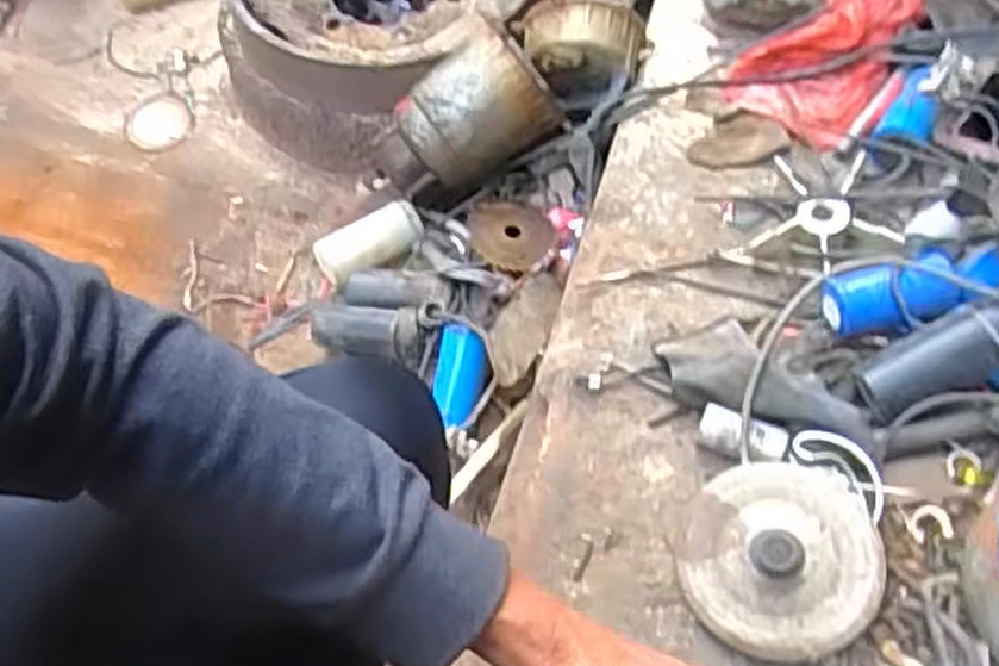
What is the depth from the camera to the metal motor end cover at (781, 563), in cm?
71.0
